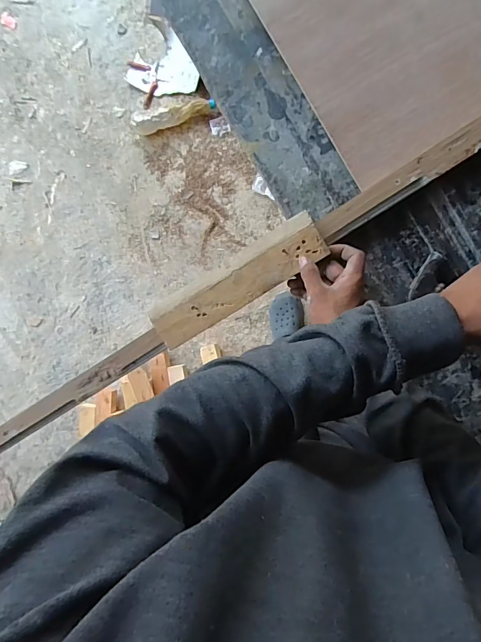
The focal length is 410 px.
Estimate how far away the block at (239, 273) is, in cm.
54.2
